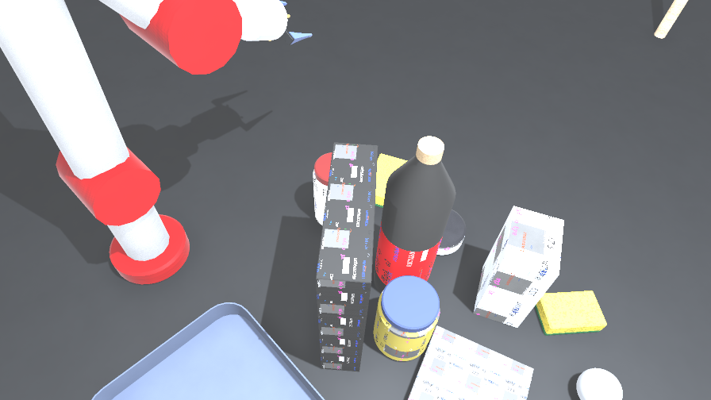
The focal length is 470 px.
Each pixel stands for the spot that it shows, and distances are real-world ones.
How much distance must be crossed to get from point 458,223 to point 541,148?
1.013 feet

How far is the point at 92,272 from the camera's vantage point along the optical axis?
0.755 m

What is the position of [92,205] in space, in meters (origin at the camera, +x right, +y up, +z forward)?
(-0.324, -0.006, 0.573)

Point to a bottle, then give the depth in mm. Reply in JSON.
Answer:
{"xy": [414, 215], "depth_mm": 560}

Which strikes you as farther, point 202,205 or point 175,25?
point 202,205

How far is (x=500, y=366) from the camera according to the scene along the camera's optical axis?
2.176 feet

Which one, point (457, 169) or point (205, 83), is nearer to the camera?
point (457, 169)

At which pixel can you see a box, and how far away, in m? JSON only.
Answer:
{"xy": [346, 255], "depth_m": 0.476}

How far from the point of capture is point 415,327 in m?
0.595

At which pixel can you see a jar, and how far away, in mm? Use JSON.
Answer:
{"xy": [405, 317], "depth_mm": 602}

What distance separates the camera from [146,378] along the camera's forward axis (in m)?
0.654

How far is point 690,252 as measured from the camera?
82.3 centimetres

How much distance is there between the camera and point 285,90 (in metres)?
1.051

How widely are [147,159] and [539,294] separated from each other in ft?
2.428

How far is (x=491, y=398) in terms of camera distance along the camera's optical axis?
0.636 m

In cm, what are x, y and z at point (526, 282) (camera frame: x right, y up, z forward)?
(23.0, -11.0, 62.5)

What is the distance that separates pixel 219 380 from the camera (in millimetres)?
656

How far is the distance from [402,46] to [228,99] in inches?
18.01

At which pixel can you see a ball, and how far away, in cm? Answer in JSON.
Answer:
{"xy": [598, 386], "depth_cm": 62.1}

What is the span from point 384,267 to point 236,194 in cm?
33.5

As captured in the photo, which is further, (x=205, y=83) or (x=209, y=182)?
(x=205, y=83)
